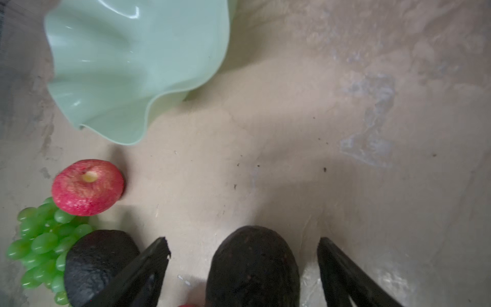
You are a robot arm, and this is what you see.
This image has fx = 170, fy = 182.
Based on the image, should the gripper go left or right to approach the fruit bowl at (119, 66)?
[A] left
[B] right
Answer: A
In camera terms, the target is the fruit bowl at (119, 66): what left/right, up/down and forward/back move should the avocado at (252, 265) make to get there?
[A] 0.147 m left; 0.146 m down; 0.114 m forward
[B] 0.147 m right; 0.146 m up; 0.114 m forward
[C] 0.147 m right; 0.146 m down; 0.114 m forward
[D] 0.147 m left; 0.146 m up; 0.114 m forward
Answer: D
